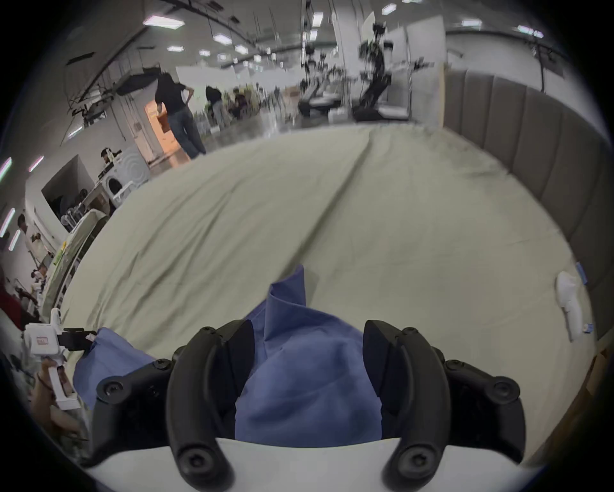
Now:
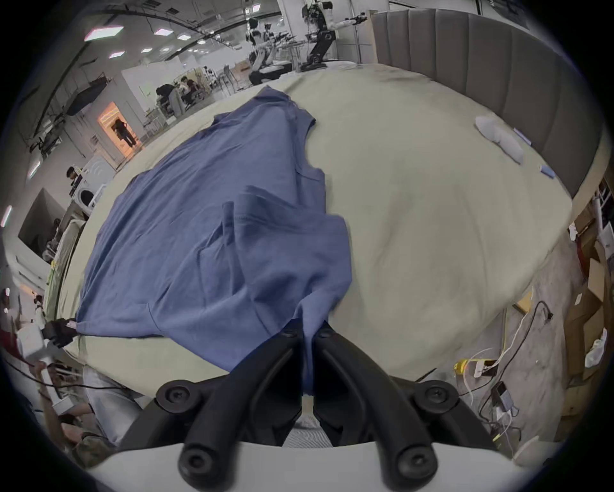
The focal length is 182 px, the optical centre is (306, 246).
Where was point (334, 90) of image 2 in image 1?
[419, 187]
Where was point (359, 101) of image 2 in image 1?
[458, 235]
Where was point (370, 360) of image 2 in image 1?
on the gripper
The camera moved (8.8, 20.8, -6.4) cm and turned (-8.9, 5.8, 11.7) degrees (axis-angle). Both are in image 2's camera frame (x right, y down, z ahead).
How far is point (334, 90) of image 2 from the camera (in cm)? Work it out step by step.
In image 1: (419, 187)
Lens distortion: too large to triangulate
Estimated depth ≈ 36.2 cm
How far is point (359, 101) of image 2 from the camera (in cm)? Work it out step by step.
In image 1: (458, 235)
Lens distortion: too large to triangulate
Estimated depth ≈ 29.5 cm
